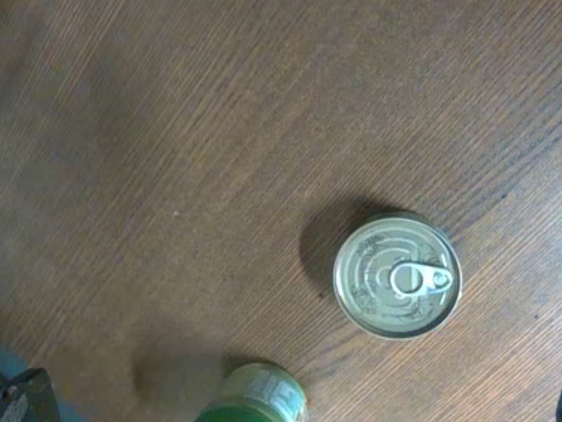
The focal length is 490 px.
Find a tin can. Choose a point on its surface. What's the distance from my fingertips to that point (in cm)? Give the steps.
Where the fingertips would meet: at (310, 393), depth ≈ 9.5 cm
Tin can: at (396, 274), depth ≈ 29.1 cm
Ahead = object depth − fingertip depth = 29.1 − 9.5 = 19.6 cm
Right of the fingertips ≈ 5.1 cm
Down from the fingertips ≈ 0.1 cm
Distance = √(ahead² + right² + down²) = √(19.6² + 5.1² + 0.1²) = 20.3 cm
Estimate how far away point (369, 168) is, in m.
0.315
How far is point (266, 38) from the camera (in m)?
0.314
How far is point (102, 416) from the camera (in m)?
0.390
